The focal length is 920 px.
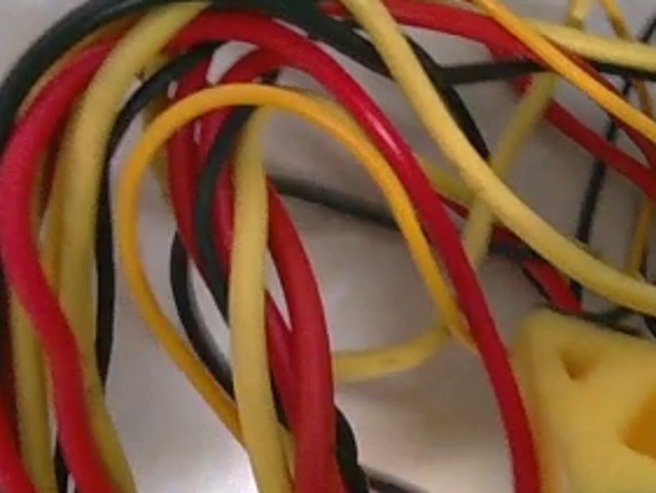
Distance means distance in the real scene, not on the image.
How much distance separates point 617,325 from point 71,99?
93mm

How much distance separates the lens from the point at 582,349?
0.10m

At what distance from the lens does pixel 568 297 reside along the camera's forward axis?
138 millimetres

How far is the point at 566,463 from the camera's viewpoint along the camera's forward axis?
92mm

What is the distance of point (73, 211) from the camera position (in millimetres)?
85

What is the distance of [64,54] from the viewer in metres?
0.09

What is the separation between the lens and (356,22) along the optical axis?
9.9 cm

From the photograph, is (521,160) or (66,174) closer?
(66,174)

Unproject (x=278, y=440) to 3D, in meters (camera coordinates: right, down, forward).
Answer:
(-0.004, 0.016, 0.077)

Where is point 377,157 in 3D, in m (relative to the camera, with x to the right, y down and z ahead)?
(0.005, -0.010, 0.101)

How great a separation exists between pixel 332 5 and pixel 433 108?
15mm

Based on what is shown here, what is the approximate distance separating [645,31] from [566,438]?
79mm

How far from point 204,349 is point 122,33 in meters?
0.04

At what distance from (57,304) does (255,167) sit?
2.2 cm

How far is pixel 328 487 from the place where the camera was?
75 mm

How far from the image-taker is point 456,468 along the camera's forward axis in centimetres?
13.6

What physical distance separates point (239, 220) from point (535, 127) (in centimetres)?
6.8

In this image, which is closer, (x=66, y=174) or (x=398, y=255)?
(x=66, y=174)

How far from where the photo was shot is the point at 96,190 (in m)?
0.09

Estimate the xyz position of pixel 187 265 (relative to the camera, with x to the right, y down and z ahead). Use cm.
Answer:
(-1.7, 0.2, 11.4)
